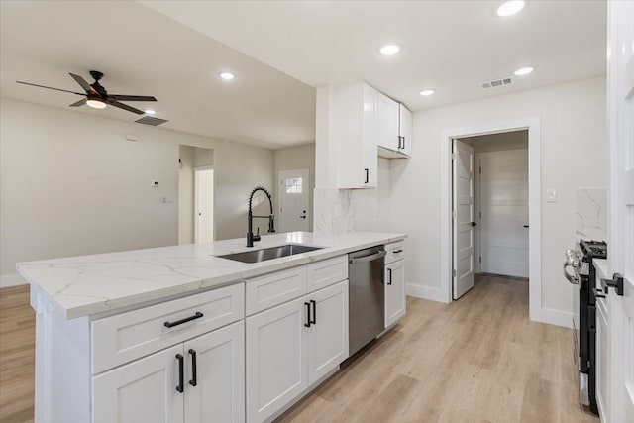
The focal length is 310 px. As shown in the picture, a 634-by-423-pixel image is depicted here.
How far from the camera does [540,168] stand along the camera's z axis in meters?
3.12

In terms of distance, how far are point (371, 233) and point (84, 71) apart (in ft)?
11.3

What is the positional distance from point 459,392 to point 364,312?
2.55ft

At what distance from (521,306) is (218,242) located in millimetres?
3431

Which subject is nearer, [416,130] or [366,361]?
[366,361]

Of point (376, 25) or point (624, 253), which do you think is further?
point (376, 25)

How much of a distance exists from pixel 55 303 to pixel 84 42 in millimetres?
2641

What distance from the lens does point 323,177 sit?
318 cm

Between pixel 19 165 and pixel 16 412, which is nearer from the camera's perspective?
pixel 16 412

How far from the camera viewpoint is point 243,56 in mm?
2867

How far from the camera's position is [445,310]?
3.41 m

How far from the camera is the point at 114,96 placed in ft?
10.5

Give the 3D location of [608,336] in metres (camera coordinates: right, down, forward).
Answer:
(1.18, 0.51, 1.24)

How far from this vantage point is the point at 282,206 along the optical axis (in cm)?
757

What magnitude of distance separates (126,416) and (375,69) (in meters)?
2.87

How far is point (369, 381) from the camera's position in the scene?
6.76ft

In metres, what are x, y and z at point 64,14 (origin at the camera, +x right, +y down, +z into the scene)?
(-1.82, -1.43, 2.21)

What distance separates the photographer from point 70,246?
4680 millimetres

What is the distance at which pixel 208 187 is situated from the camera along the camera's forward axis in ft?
24.2

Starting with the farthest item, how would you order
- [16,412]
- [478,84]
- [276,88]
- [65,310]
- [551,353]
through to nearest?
[276,88] > [478,84] > [551,353] > [16,412] > [65,310]

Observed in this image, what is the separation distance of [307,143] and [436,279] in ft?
14.3

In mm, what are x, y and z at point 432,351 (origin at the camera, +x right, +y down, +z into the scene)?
(942, 1140, 2500)

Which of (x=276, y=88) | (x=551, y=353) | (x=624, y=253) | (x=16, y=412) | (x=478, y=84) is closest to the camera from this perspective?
(x=624, y=253)
